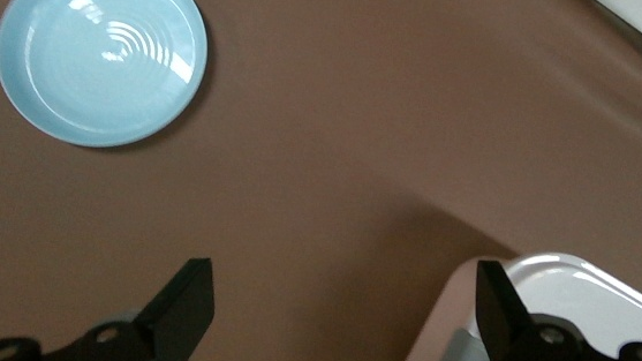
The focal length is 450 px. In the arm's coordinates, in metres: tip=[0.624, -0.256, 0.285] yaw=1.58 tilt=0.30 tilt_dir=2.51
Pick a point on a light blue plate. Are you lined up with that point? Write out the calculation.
Light blue plate: at (104, 40)
Where the gripper would land: (312, 221)
Gap right in the picture ~ -0.202 m
Gap up in the picture ~ 0.179 m
Picture right, in the arm's axes = (cos(yaw), sin(yaw)) = (cos(1.58), sin(1.58)) = (-0.009, 1.000)
Picture up, in the arm's axes = (-sin(yaw), cos(yaw)) = (-1.000, -0.009)
Move = gap right * picture right + gap up * picture up = -0.202 * (-0.009, 1.000) + 0.179 * (-1.000, -0.009) = (-0.177, -0.204) m
Target = tip + move = (0.624, -0.256) + (-0.177, -0.204) = (0.447, -0.460) m
Distance to move = sqrt((-0.177)**2 + (-0.204)**2) = 0.270 m
Lined up (within 0.02 m)? 0.270 >= 0.02, so no
